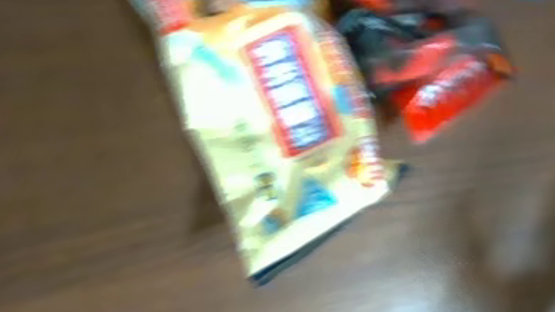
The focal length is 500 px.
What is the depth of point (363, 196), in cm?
33.9
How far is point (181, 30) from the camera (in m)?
0.327
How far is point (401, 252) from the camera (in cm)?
42.4
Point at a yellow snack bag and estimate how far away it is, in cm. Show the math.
Position in the image: (258, 67)
Edges: (190, 136), (353, 63)
Size in the image = √((353 - 190)² + (136 - 63)²) = 179 px
Real size ≈ 12.5 cm
Depth = focal length × real size / size in the image = 500 × 12.5 / 179 = 34.9 cm
